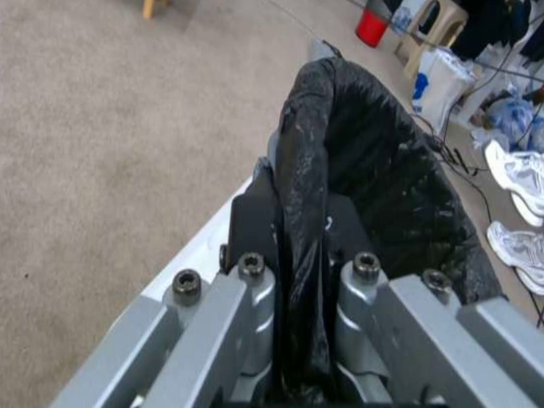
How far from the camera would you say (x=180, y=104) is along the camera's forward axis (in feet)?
3.180

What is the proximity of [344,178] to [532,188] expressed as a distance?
4.184 feet

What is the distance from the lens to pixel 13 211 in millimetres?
576

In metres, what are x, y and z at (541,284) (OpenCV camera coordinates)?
(1.027, 0.228, 1.263)

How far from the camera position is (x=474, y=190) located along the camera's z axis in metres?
1.581

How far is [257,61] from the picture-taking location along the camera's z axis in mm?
1367

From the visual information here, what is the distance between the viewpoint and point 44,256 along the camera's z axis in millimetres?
561

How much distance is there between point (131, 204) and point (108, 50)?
19.06 inches

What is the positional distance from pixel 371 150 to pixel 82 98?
0.839 meters

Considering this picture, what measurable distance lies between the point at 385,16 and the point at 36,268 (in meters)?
2.276

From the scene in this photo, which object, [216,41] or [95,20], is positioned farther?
[216,41]

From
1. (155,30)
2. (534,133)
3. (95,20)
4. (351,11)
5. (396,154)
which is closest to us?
(396,154)

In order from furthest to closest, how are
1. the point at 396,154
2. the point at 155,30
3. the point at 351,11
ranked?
1. the point at 351,11
2. the point at 155,30
3. the point at 396,154

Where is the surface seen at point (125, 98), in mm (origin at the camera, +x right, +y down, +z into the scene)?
(-411, -224, 878)

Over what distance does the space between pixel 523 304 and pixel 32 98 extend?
1.640 meters

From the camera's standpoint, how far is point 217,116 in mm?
1024

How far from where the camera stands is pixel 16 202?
0.589 meters

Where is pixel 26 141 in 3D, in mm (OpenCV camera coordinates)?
(-533, -101, 665)

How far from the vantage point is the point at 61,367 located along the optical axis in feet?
1.594

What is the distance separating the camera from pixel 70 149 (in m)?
0.705

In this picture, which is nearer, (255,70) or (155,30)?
(155,30)

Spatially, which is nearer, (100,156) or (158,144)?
(100,156)

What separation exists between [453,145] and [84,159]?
1.866 m
